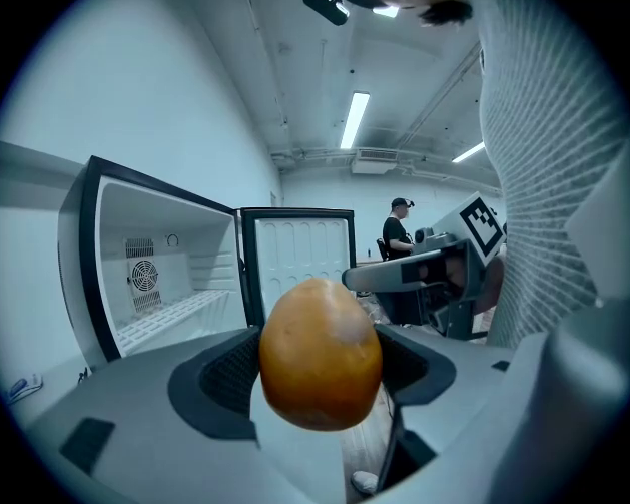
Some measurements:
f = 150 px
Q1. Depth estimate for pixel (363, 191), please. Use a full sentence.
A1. From the lens, pixel (363, 191) is about 3.81 m away.

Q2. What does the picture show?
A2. A gripper holds a rounded orange-yellow fruit in front of a small white fridge, in a room with a person in a black cap in the background.

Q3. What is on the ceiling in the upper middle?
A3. A long, bright light

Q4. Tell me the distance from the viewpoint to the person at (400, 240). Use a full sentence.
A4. The camera is separated from the person at (400, 240) by 1.68 m.

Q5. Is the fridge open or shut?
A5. The fridge is open.

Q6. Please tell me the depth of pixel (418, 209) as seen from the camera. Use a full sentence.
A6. Judging by eye, pixel (418, 209) is 3.71 m from the camera.

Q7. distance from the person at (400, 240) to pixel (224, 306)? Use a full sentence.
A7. As the crow flies, the person at (400, 240) to pixel (224, 306) is 1.84 m.

